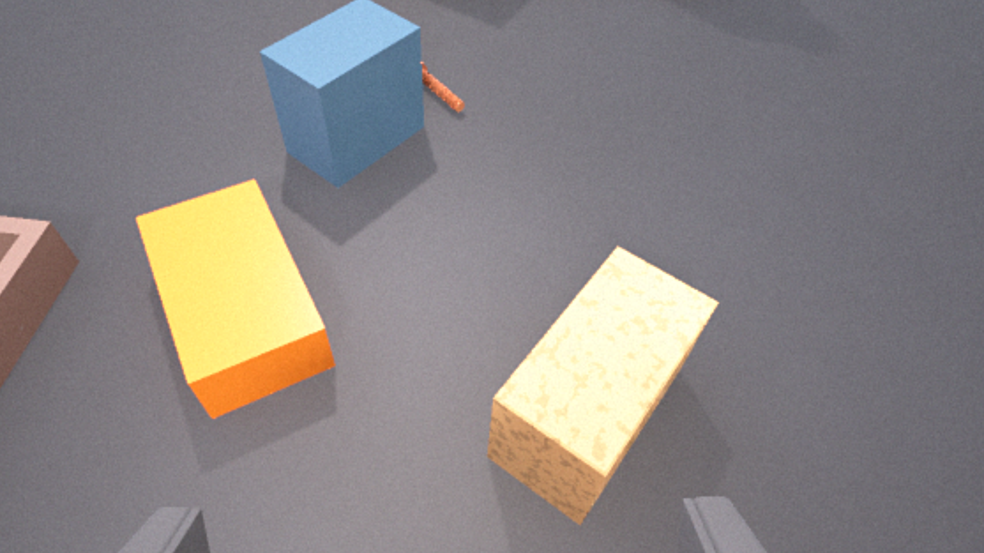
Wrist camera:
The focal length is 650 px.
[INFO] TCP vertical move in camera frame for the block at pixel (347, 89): Up.
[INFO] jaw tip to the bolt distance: 10.5 inches.
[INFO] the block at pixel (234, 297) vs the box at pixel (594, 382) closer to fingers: The box.
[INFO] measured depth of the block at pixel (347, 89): 10.6 inches.
